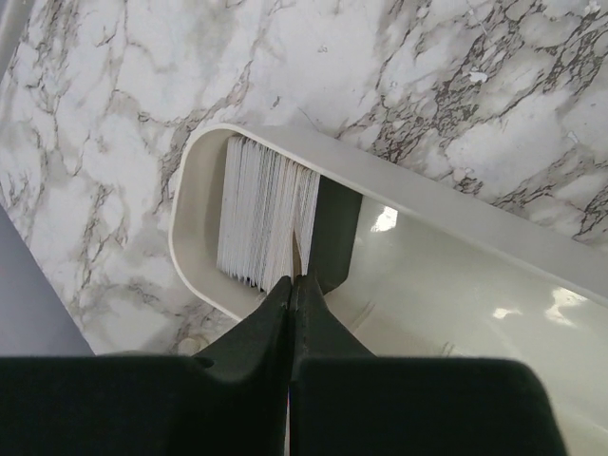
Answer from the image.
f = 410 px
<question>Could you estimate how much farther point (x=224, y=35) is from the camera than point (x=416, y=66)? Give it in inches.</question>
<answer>~2.2 in</answer>
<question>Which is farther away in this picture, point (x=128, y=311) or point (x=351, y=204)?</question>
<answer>point (x=128, y=311)</answer>
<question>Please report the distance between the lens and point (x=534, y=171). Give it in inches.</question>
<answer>~8.4 in</answer>
